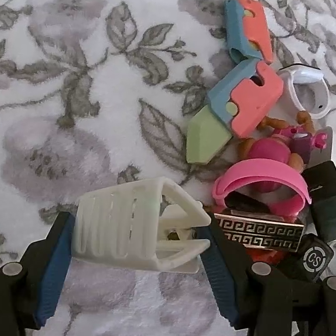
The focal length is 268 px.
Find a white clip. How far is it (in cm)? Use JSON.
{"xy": [139, 227], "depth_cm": 8.3}
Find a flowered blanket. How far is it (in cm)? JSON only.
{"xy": [4, 46], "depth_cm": 17.8}
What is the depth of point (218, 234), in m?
0.09
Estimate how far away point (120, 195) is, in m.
0.10
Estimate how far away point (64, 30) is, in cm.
18.8
